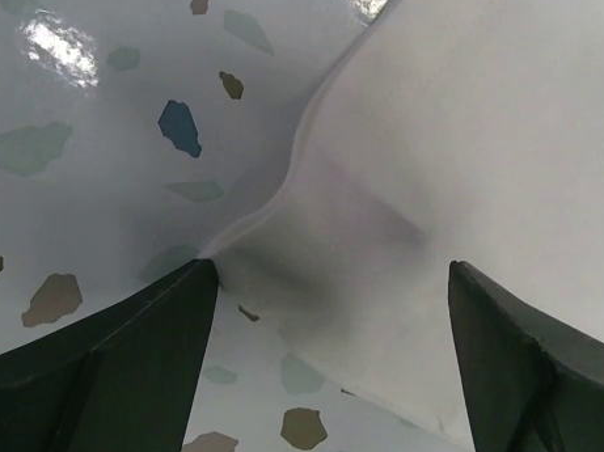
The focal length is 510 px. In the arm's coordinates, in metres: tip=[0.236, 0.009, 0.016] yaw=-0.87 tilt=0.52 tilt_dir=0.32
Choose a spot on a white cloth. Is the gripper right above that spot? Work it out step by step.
White cloth: pixel (549, 122)
Going straight down, the gripper lands at: (325, 258)
Gap right in the image ≈ 0.070 m
Gap up in the image ≈ 0.038 m
Image right, in the arm's axes = (cos(yaw), sin(yaw)) = (cos(-0.87), sin(-0.87)) = (0.645, -0.764)
Image up, in the arm's axes = (-sin(yaw), cos(yaw)) = (0.764, 0.645)
Move = gap right · image right + gap up · image up = 0.070 · (0.645, -0.764) + 0.038 · (0.764, 0.645) = (0.074, -0.029) m
New position = tip + move = (0.236, 0.009) + (0.074, -0.029) = (0.310, -0.020) m
Length of the move = √(0.074² + (-0.029)²) = 0.079 m
Lined up (within 0.02 m)? 0.079 ≥ 0.02, so no
